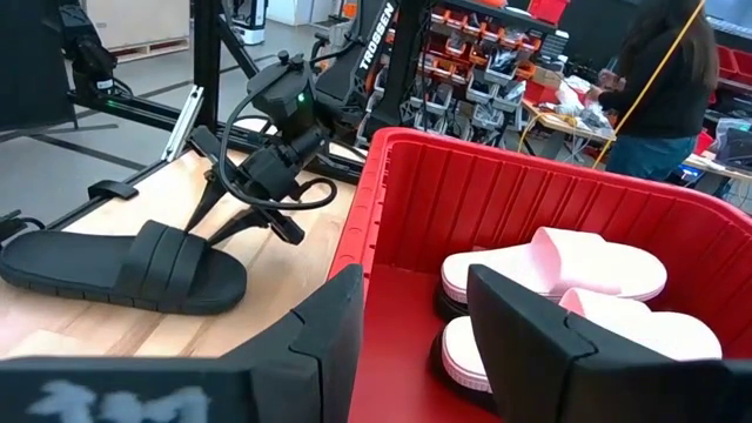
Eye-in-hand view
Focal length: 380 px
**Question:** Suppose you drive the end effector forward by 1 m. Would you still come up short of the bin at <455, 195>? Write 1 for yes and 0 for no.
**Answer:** 0

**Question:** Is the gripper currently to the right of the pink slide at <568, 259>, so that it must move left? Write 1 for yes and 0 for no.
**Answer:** 0

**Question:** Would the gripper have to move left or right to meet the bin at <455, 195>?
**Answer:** Right.

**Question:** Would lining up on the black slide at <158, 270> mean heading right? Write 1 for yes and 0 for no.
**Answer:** 0

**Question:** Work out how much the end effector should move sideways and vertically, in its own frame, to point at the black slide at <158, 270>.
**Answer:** Left: 23.5 cm, then down: 13.4 cm.

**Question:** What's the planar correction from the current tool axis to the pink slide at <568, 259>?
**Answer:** Right: 21.0 cm, then down: 14.8 cm.

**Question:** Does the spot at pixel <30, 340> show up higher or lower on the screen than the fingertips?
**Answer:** Lower.

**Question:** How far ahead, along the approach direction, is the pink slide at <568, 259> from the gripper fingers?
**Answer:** 29.8 cm.

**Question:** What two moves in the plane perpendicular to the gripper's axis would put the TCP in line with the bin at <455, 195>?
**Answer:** Right: 9.2 cm, then down: 10.1 cm.

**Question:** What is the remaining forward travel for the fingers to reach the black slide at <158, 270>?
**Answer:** 24.3 cm.

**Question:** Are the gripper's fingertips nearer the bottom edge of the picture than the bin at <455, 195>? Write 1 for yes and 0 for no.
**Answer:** 1.

